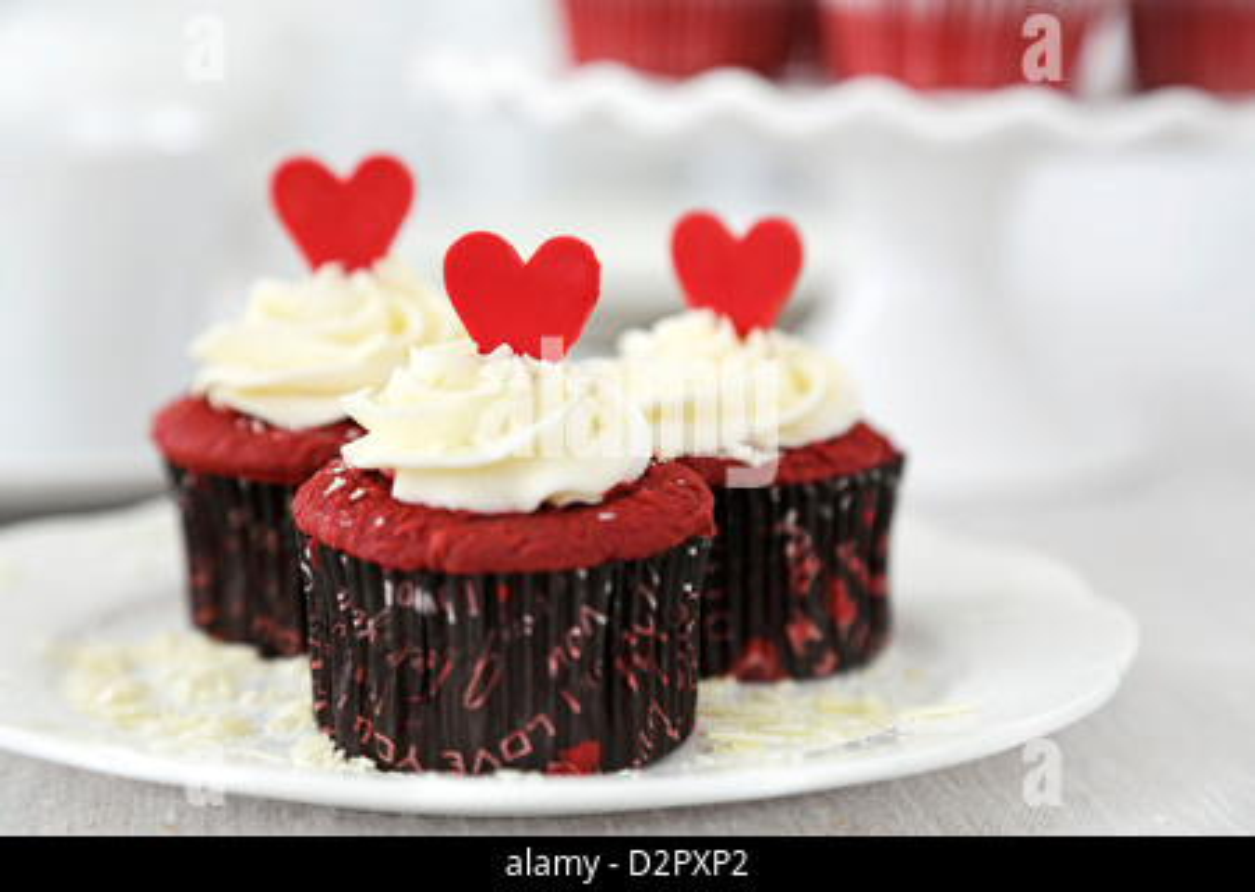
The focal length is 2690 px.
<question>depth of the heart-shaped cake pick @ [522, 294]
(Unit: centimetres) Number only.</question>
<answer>46.0</answer>
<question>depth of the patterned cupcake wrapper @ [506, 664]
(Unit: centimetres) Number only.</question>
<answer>44.9</answer>
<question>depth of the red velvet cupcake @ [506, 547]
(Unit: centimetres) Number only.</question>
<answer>44.1</answer>
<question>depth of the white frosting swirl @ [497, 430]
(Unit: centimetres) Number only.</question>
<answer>45.2</answer>
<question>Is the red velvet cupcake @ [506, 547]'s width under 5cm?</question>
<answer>No</answer>
